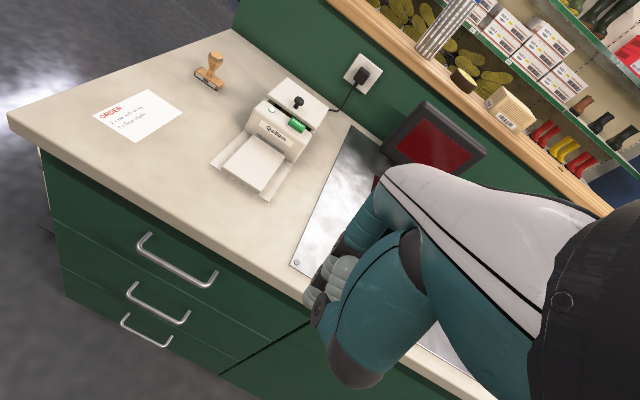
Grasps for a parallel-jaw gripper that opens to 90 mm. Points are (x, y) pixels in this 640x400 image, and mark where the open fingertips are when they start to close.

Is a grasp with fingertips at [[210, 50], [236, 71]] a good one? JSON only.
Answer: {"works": false, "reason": "misses"}

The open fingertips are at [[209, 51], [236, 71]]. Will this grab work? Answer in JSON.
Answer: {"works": false, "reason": "misses"}

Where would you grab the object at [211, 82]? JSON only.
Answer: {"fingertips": [[199, 55], [228, 76]]}

